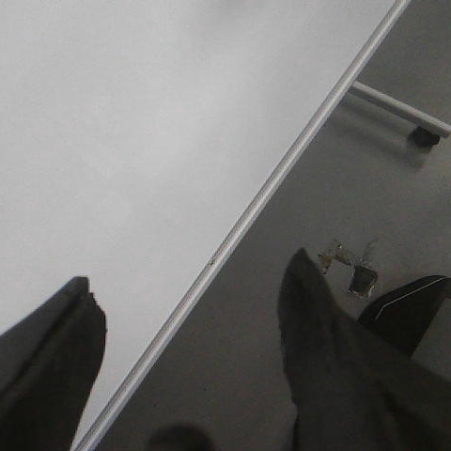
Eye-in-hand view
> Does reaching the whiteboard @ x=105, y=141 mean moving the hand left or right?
left
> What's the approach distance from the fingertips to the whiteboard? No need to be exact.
9 in
